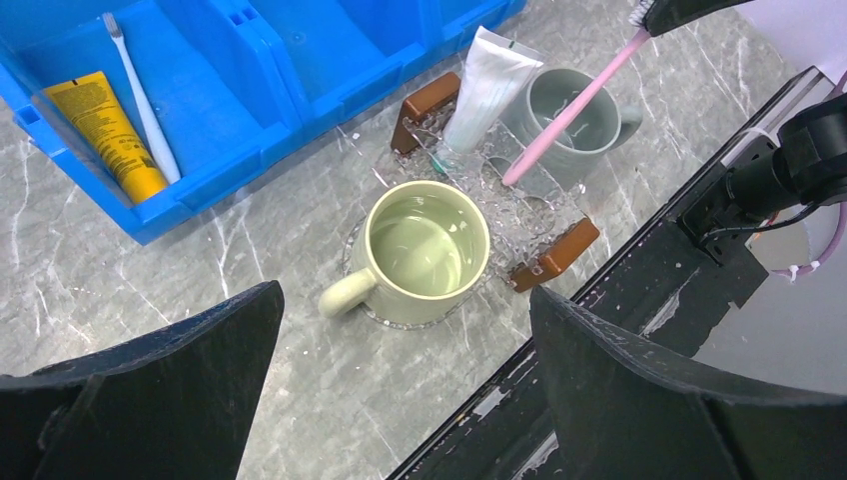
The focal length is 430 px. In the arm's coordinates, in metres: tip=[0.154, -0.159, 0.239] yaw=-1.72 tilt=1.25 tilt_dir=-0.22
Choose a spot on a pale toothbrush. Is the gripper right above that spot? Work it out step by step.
Pale toothbrush: at (160, 149)
Where the gripper would land: (352, 357)
Gap right in the picture ~ -0.176 m
Gap up in the picture ~ 0.164 m
Picture right, in the arm's axes = (cos(yaw), sin(yaw)) = (cos(-1.72), sin(-1.72)) = (-0.149, -0.989)
Picture up, in the arm's axes = (-sin(yaw), cos(yaw)) = (0.989, -0.149)
Move = gap right * picture right + gap up * picture up = -0.176 * (-0.149, -0.989) + 0.164 * (0.989, -0.149) = (0.188, 0.150) m
Goal = tip + move = (0.154, -0.159) + (0.188, 0.150) = (0.342, -0.009) m
Distance to move = sqrt(0.188**2 + 0.150**2) = 0.241 m
Lined up (within 0.02 m)? 0.241 >= 0.02, so no
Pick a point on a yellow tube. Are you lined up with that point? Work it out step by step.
Yellow tube: at (83, 97)
Where the gripper would land: (352, 357)
Gap right in the picture ~ -0.243 m
Gap up in the picture ~ 0.202 m
Picture right, in the arm's axes = (cos(yaw), sin(yaw)) = (cos(-1.72), sin(-1.72)) = (-0.149, -0.989)
Picture up, in the arm's axes = (-sin(yaw), cos(yaw)) = (0.989, -0.149)
Move = gap right * picture right + gap up * picture up = -0.243 * (-0.149, -0.989) + 0.202 * (0.989, -0.149) = (0.236, 0.210) m
Goal = tip + move = (0.154, -0.159) + (0.236, 0.210) = (0.390, 0.051) m
Distance to move = sqrt(0.236**2 + 0.210**2) = 0.316 m
Lined up (within 0.02 m)? 0.316 >= 0.02, so no
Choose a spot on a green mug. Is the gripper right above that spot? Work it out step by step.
Green mug: at (422, 244)
Where the gripper would land: (352, 357)
Gap right in the picture ~ 0.056 m
Gap up in the picture ~ 0.101 m
Picture right, in the arm's axes = (cos(yaw), sin(yaw)) = (cos(-1.72), sin(-1.72)) = (-0.149, -0.989)
Picture up, in the arm's axes = (-sin(yaw), cos(yaw)) = (0.989, -0.149)
Move = gap right * picture right + gap up * picture up = 0.056 * (-0.149, -0.989) + 0.101 * (0.989, -0.149) = (0.092, -0.070) m
Goal = tip + move = (0.154, -0.159) + (0.092, -0.070) = (0.246, -0.229) m
Distance to move = sqrt(0.092**2 + (-0.070)**2) = 0.116 m
Lined up (within 0.02 m)? 0.116 >= 0.02, so no
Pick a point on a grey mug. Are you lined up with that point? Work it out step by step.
Grey mug: at (607, 124)
Where the gripper would land: (352, 357)
Gap right in the picture ~ 0.213 m
Gap up in the picture ~ 0.207 m
Picture right, in the arm's axes = (cos(yaw), sin(yaw)) = (cos(-1.72), sin(-1.72)) = (-0.149, -0.989)
Picture up, in the arm's axes = (-sin(yaw), cos(yaw)) = (0.989, -0.149)
Move = gap right * picture right + gap up * picture up = 0.213 * (-0.149, -0.989) + 0.207 * (0.989, -0.149) = (0.173, -0.241) m
Goal = tip + move = (0.154, -0.159) + (0.173, -0.241) = (0.327, -0.400) m
Distance to move = sqrt(0.173**2 + (-0.241)**2) = 0.297 m
Lined up (within 0.02 m)? 0.297 >= 0.02, so no
